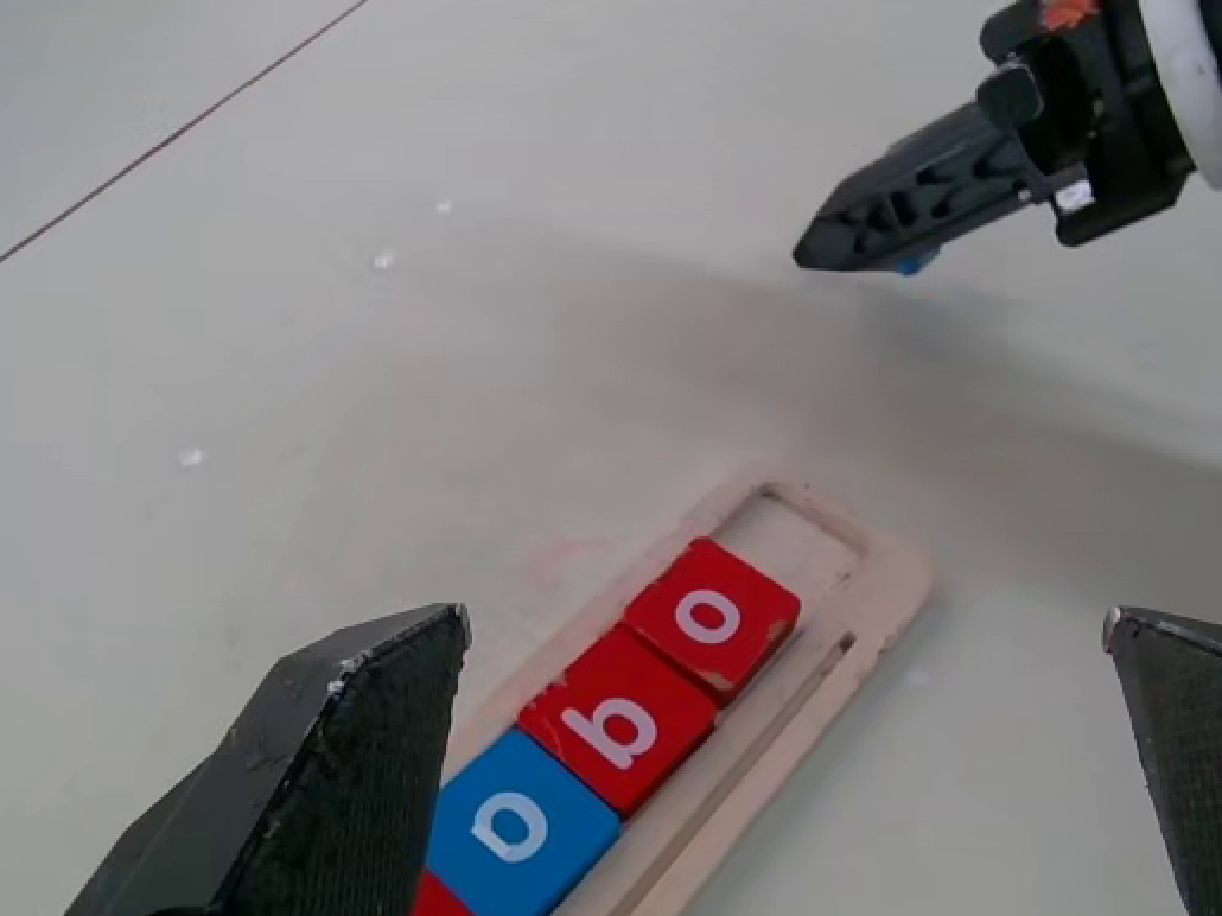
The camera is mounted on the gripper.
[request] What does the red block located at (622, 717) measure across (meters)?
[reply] It measures about 0.031 meters.
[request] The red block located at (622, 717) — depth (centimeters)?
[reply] Roughly 19.8 centimeters from the viewpoint.
